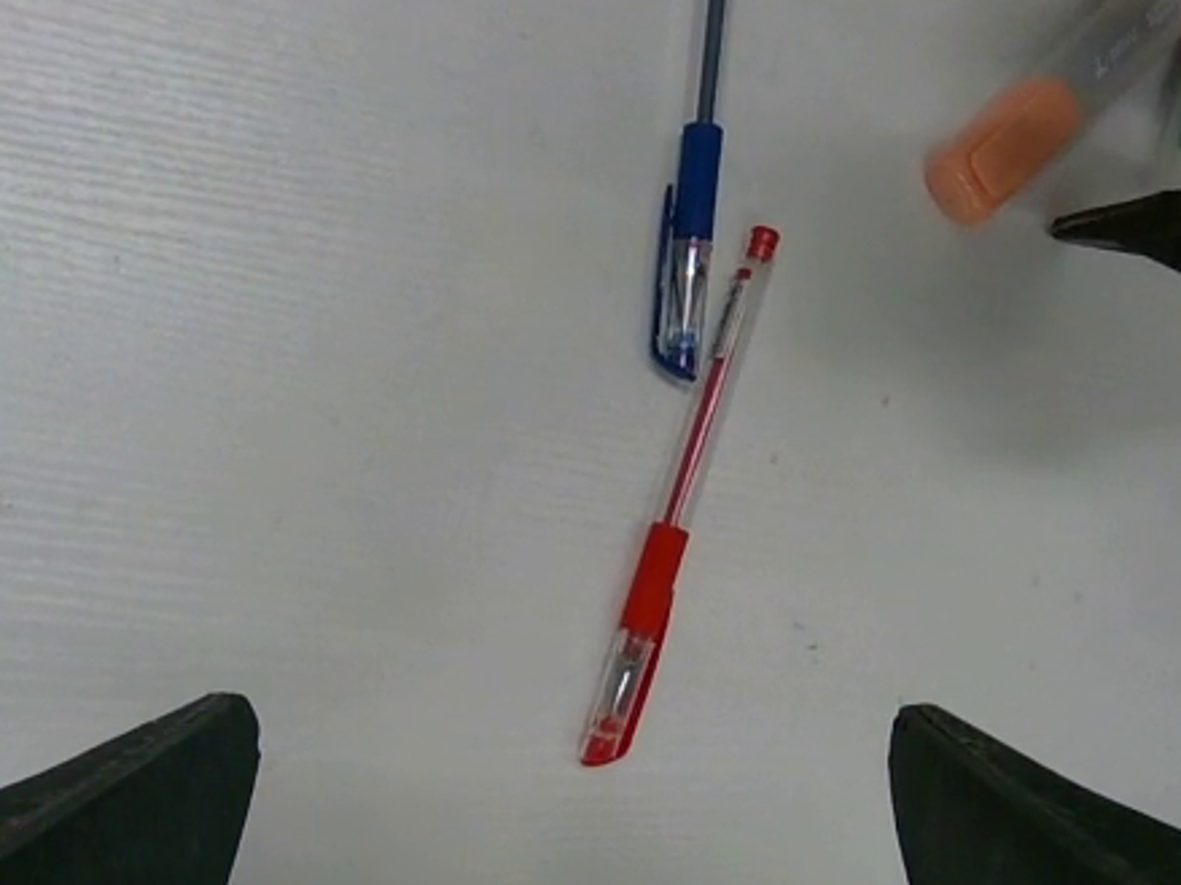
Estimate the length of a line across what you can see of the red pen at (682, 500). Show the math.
Physical size ≈ 14.8 cm
Endpoints: (600, 764), (768, 227)
Size in pixels = √((768 − 600)² + (764 − 227)²) = 563 px
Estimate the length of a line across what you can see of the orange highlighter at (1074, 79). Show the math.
Physical size ≈ 2.2 cm
Endpoints: (1052, 54), (1102, 110)
Size in pixels = √((1102 − 1052)² + (110 − 54)²) = 75 px
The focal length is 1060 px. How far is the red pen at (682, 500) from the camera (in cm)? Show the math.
Distance = focal length × physical size / size in pixels = 1060 × 14.8 / 563 = 27.9 cm
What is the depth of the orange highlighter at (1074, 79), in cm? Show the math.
Distance = focal length × physical size / size in pixels = 1060 × 2.2 / 75 = 31.1 cm
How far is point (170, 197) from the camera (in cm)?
23.4
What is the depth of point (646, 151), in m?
0.27
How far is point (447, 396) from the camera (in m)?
0.26
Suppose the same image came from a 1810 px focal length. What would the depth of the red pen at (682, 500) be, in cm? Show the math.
Distance = focal length × physical size / size in pixels = 1810 × 14.8 / 563 = 47.6 cm
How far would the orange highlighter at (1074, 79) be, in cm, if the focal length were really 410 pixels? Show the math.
Distance = focal length × physical size / size in pixels = 410 × 2.2 / 75 = 12.0 cm
